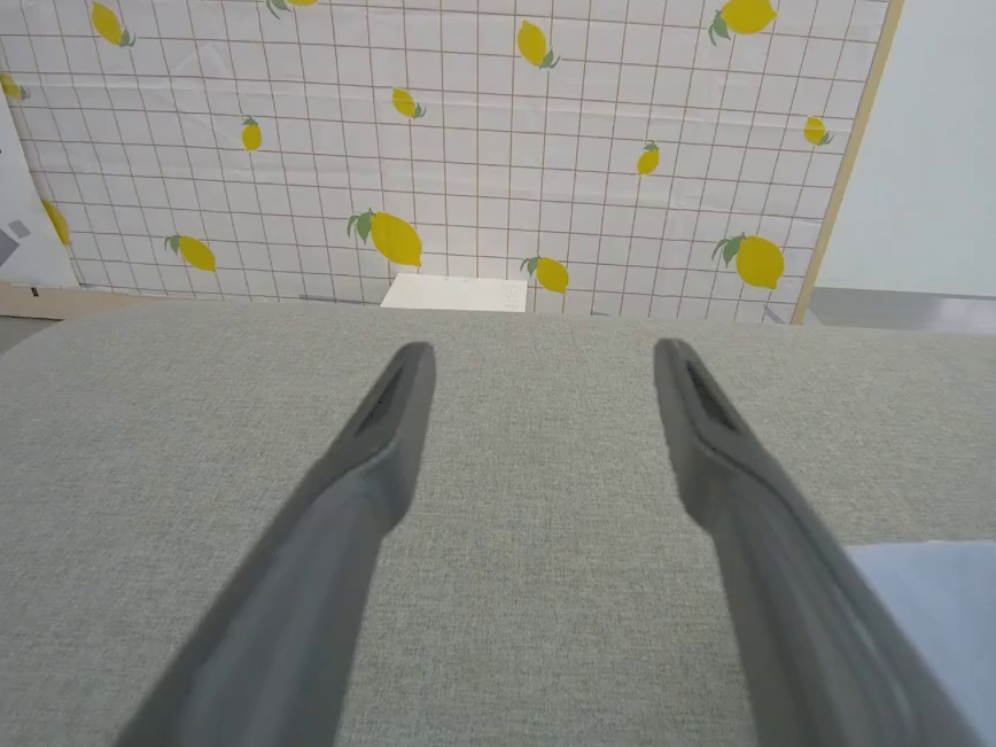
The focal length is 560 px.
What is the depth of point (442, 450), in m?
0.27
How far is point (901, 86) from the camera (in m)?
0.92
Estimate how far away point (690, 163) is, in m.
0.83
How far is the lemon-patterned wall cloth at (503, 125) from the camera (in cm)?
83.1
